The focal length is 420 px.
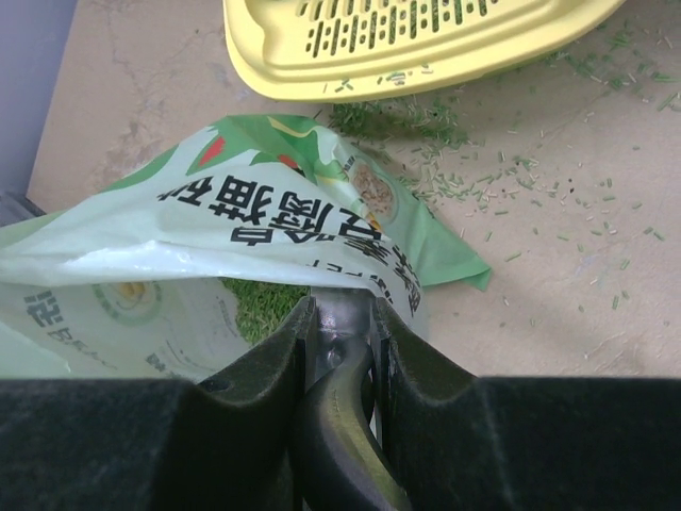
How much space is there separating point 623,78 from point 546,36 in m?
0.10

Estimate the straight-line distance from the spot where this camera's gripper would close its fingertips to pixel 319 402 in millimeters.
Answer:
70

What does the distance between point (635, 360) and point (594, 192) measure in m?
0.11

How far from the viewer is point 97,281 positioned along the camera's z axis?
190 mm

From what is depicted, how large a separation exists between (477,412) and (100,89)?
622 mm

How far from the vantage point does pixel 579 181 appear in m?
0.28

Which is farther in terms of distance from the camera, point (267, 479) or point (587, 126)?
point (587, 126)

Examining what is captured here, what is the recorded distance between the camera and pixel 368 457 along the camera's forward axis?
69mm

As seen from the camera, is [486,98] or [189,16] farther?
[189,16]

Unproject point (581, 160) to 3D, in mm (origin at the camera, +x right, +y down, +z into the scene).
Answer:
(161, -69, 285)

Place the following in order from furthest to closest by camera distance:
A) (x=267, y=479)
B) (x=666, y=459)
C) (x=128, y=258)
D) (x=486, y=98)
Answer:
(x=486, y=98) → (x=128, y=258) → (x=267, y=479) → (x=666, y=459)

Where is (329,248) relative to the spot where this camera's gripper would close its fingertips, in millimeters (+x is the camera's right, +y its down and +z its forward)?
(-6, -21, 26)

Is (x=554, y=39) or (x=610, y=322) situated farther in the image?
(x=610, y=322)

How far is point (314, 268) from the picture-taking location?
159mm

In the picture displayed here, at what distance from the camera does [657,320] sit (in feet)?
0.87

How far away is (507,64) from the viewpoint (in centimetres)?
23.3

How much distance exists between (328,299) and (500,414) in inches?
4.46

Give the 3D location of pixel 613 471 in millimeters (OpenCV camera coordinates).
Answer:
(19, 15, 30)

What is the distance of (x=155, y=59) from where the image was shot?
47.4cm

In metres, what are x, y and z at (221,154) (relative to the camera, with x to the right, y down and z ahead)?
(-0.075, -0.063, 0.249)

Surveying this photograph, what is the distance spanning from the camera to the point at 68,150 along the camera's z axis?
1.803 ft

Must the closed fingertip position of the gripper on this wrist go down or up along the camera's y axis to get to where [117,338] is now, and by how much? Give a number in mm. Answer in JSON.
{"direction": "down", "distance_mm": 24}

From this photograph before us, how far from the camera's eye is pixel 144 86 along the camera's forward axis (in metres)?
0.48

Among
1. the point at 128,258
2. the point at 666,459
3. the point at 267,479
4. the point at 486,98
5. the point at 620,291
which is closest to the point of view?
the point at 666,459

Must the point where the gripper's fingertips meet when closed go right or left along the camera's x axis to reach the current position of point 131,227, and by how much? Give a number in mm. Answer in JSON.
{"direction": "left", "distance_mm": 102}

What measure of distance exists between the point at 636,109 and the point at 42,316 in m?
0.36

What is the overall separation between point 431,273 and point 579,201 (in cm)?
11.3
